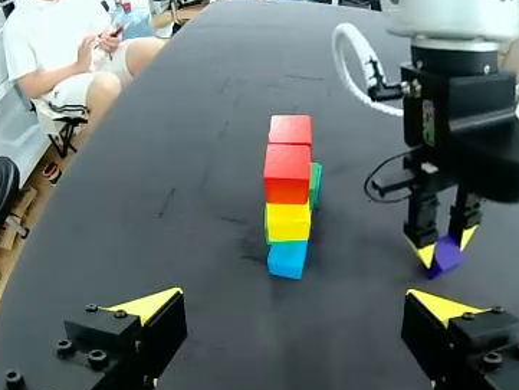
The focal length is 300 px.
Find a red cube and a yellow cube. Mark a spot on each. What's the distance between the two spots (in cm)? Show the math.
Red cube: at (286, 170), depth: about 20.2 cm
Yellow cube: at (286, 219), depth: about 21.4 cm
Difference in the image plane: about 3.4 cm
Depth difference = 21.4 - 20.2 = 1.2 cm
Straight-line distance = sqrt(difference in the image plane^2 + depth difference^2) = sqrt(3.4^2 + 1.2^2) = 3.6 cm
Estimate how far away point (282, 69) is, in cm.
47.9
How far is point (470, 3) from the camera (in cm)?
11.9
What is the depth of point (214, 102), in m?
0.423
